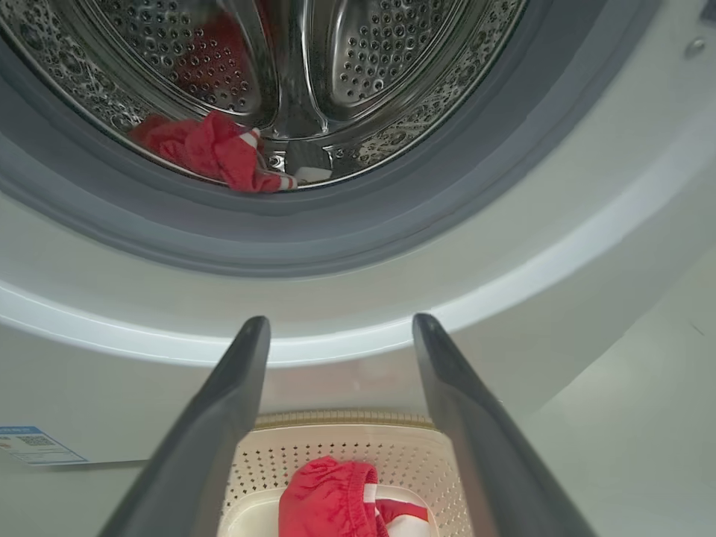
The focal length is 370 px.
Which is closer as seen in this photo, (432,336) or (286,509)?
(432,336)

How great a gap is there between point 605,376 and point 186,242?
64.4 centimetres

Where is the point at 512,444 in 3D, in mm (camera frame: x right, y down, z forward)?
(27, 31, 63)

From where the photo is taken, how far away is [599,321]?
0.290 m

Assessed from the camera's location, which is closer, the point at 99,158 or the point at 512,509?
the point at 512,509

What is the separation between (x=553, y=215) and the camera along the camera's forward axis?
22.3 cm

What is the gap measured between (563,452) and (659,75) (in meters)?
0.469

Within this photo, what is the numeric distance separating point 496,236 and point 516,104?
76mm

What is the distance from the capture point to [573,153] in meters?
0.196

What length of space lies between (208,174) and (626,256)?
0.897 feet

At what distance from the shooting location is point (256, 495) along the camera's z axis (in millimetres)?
371

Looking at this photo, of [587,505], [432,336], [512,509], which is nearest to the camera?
[512,509]

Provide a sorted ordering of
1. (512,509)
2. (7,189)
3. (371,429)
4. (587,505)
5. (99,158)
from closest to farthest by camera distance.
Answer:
(512,509) < (7,189) < (99,158) < (371,429) < (587,505)

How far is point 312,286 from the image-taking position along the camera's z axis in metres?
0.238

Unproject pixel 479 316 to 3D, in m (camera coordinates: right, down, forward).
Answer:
(0.086, 0.035, 0.259)

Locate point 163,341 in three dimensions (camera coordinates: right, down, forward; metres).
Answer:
(-0.135, 0.051, 0.242)

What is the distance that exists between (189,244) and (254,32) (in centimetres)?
34.7

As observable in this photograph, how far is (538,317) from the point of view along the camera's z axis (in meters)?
0.269

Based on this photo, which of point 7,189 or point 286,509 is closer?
point 7,189

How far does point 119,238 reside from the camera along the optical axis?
0.189 m

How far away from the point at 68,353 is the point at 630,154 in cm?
35.3

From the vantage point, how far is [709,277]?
809 millimetres

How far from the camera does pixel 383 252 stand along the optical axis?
8.73 inches
